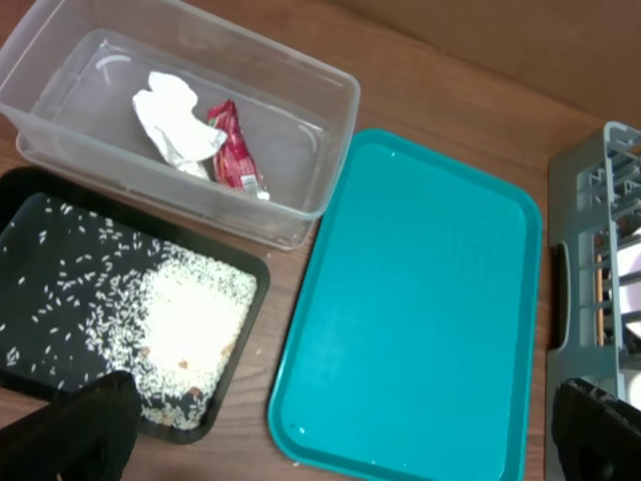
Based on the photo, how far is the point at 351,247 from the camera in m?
0.53

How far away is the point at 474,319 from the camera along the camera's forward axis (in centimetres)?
54.1

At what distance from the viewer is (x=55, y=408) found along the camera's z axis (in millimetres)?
76

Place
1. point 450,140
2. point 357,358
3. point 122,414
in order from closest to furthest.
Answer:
point 122,414 < point 357,358 < point 450,140

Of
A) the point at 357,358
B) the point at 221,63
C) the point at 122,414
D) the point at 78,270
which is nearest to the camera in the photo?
the point at 122,414

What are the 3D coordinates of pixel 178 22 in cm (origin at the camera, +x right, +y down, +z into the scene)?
(-15.4, -23.8, 48.2)

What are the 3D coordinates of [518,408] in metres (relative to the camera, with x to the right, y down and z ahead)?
(0.241, 0.203, 0.508)

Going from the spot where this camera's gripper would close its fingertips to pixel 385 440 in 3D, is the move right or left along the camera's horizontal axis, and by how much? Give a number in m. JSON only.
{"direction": "right", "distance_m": 0.065}

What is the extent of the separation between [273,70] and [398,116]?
7.89 inches

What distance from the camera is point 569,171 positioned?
24.34 inches

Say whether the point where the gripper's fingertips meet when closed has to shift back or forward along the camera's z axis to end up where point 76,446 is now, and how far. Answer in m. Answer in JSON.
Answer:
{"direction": "back", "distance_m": 0.018}

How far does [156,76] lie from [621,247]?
0.62 m

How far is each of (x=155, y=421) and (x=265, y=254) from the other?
0.20 m

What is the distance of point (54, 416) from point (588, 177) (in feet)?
2.20

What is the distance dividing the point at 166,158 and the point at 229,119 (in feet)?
0.27

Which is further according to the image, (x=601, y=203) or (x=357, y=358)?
(x=601, y=203)

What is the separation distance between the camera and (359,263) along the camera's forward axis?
0.53m

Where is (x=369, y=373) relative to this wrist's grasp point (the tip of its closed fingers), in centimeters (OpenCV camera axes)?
(5.0, 11.6, 39.1)

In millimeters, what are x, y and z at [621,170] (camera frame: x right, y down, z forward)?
(465, -108, 635)

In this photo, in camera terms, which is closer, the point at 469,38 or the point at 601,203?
the point at 601,203

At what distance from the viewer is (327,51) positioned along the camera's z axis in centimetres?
62.2

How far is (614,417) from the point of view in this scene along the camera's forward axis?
72 mm

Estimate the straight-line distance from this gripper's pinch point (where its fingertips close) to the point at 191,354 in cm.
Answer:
38.2

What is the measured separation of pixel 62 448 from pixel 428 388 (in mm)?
476

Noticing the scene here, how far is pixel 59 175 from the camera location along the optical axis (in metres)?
0.46

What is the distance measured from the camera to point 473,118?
65.5 cm

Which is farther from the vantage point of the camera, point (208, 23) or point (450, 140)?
point (450, 140)
